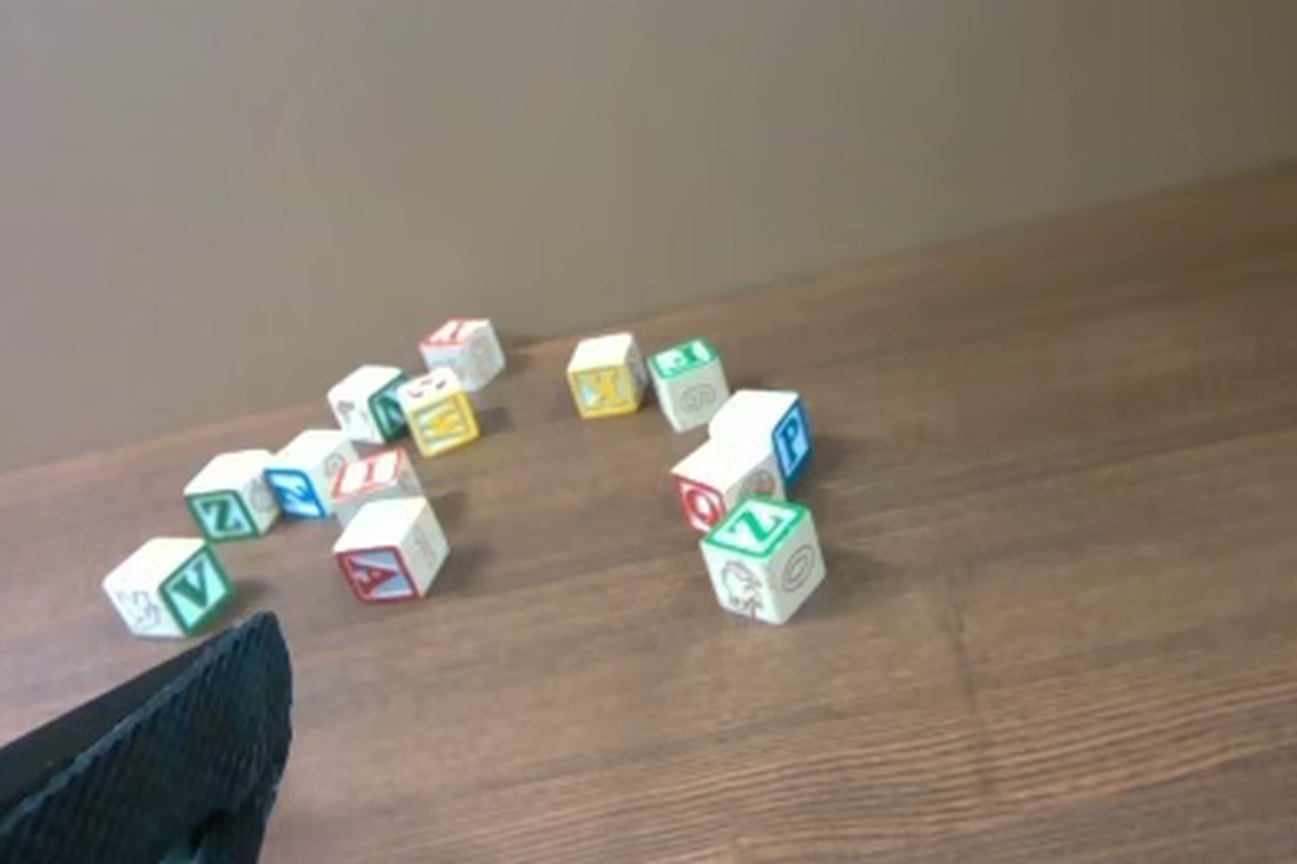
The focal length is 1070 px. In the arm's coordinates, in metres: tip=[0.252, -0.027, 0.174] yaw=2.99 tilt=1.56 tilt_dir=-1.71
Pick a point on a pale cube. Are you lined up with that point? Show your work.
Pale cube: at (169, 586)
Where the gripper would land if it went straight down: below the picture
Error right in the picture ≈ -0.309 m
Error up in the picture ≈ 0.273 m
Picture right, in the arm's axes = (cos(yaw), sin(yaw)) = (cos(2.99), sin(2.99)) = (-0.989, 0.151)
Picture up, in the arm's axes = (-sin(yaw), cos(yaw)) = (-0.151, -0.989)
Move = error right · picture right + error up · picture up = -0.309 · (-0.989, 0.151) + 0.273 · (-0.151, -0.989) = (0.264, -0.317) m
Target = tip + move = (0.252, -0.027) + (0.264, -0.317) = (0.516, -0.344) m
Length of the move = √(0.264² + (-0.317)²) = 0.413 m
Lined up (within 0.02 m)? 0.413 ≥ 0.02, so no
